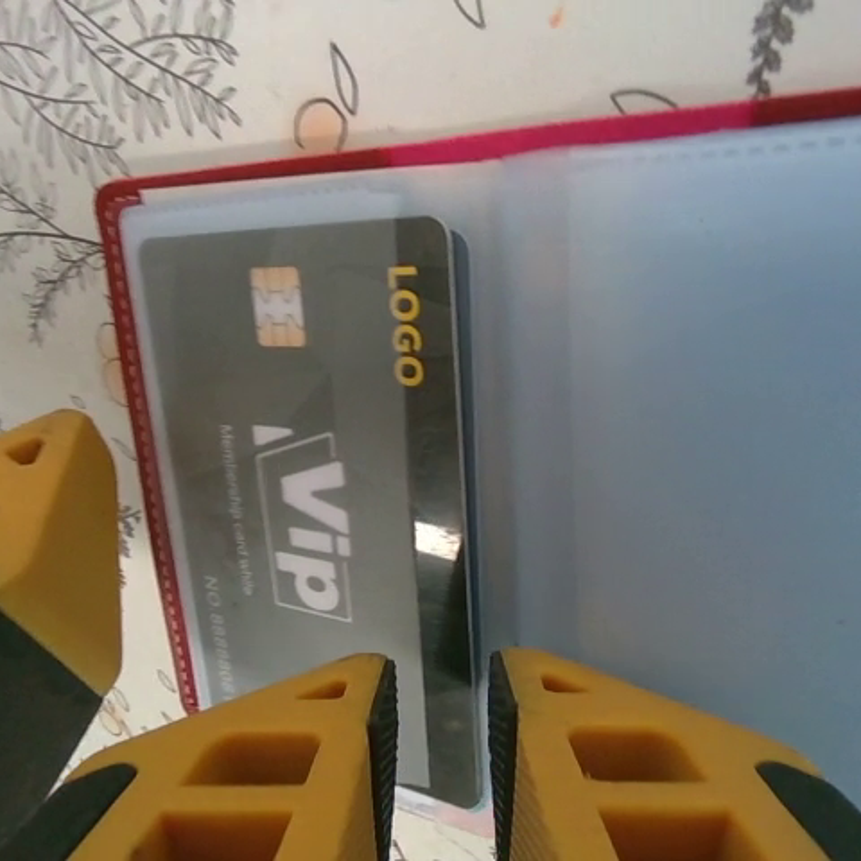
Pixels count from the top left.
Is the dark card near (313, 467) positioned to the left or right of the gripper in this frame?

left

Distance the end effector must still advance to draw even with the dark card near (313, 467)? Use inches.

0.8

